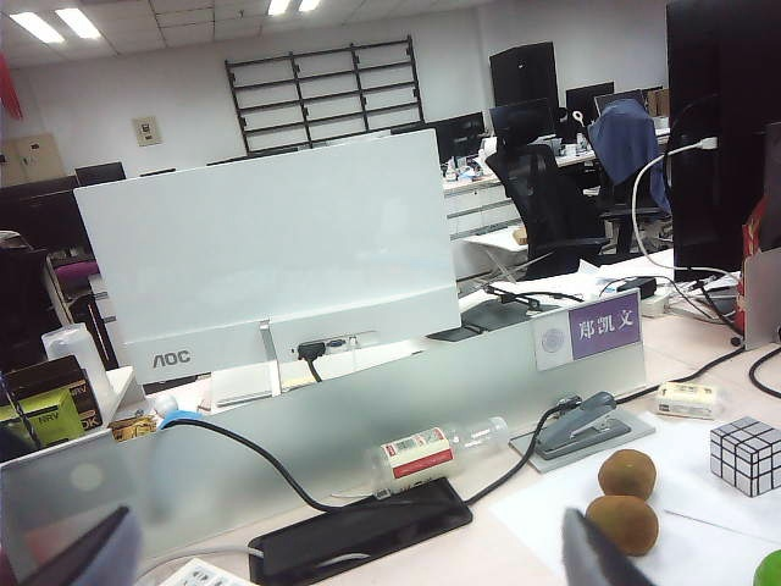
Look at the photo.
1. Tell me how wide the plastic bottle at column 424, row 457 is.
about 63 mm
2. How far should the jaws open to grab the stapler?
about 52 mm
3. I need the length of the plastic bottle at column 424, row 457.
about 198 mm
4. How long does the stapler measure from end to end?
about 112 mm
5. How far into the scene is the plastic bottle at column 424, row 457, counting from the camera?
about 719 mm
